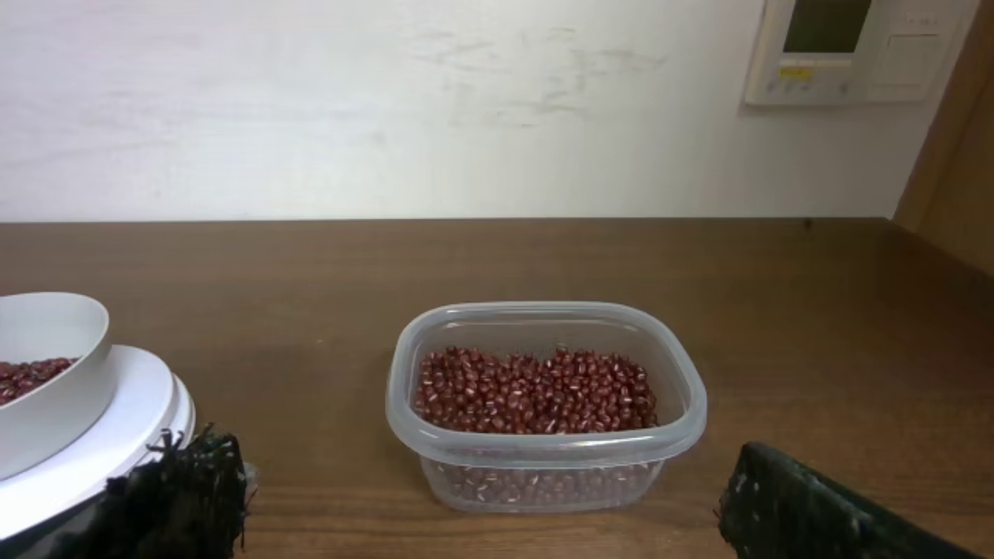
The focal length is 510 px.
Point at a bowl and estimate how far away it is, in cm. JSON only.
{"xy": [592, 471], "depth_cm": 24.6}
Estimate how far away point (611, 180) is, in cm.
61.4
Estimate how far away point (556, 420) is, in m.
0.282
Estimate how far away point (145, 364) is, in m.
0.316
